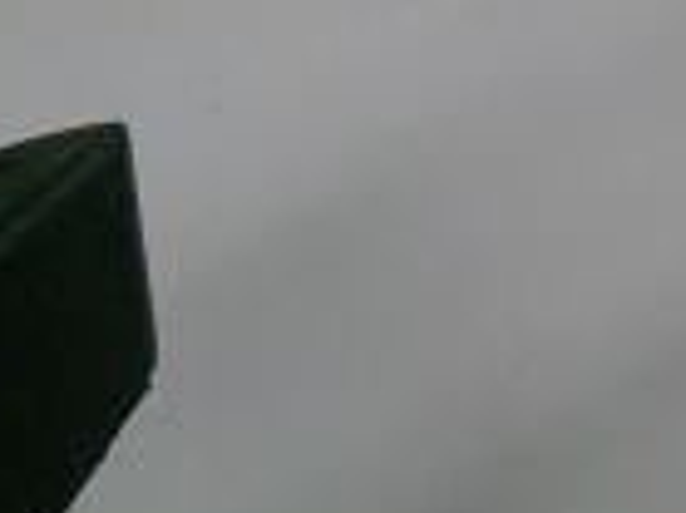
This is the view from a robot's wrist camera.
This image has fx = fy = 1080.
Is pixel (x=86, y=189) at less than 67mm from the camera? No
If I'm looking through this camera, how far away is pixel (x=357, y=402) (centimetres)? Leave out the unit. 19.6
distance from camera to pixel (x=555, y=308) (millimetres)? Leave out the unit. 201
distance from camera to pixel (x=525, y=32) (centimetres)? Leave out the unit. 22.7
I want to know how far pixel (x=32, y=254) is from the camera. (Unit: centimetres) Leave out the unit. 8.1
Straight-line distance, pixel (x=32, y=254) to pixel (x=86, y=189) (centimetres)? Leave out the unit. 0.8
